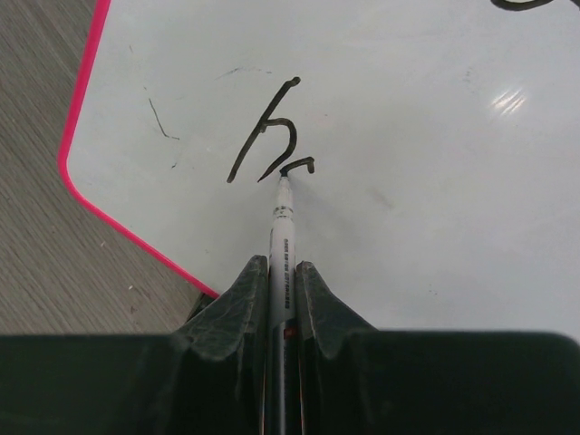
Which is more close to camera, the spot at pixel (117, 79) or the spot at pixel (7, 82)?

spot at pixel (117, 79)

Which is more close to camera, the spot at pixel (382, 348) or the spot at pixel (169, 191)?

spot at pixel (382, 348)

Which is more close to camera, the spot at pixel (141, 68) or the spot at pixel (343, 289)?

spot at pixel (141, 68)

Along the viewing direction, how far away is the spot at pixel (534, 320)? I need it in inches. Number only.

7.4

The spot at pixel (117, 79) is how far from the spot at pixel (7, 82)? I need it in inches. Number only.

5.4

